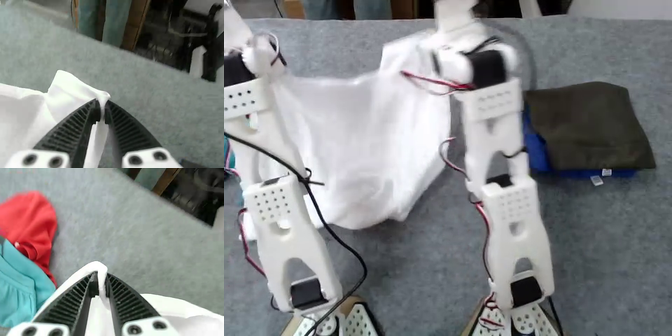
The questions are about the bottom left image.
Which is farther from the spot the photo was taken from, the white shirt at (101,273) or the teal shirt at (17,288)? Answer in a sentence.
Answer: It would be the teal shirt.
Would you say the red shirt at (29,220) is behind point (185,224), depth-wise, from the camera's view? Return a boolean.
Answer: false
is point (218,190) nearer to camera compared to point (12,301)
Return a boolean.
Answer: false
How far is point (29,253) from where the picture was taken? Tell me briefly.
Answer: About 23.6 centimeters from the camera.
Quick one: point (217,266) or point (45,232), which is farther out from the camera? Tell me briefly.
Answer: Point (217,266).
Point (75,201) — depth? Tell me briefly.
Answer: Roughly 31.8 centimeters from the viewpoint.
